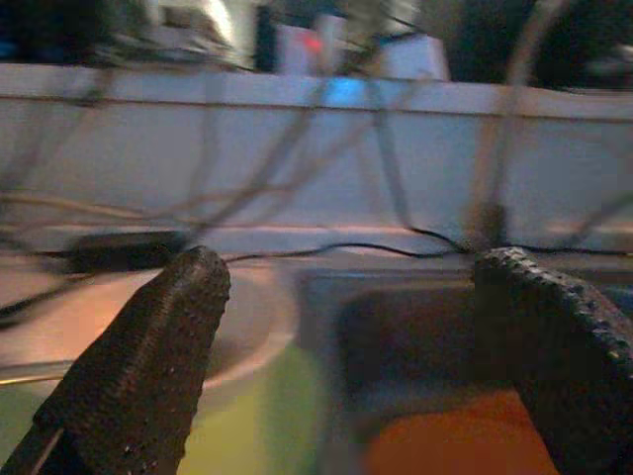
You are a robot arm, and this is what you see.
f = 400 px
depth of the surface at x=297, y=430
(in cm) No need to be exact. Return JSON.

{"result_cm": 25}

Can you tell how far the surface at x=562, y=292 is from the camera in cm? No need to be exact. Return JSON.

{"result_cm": 7}

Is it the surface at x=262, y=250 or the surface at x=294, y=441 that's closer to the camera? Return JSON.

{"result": "surface at x=294, y=441"}

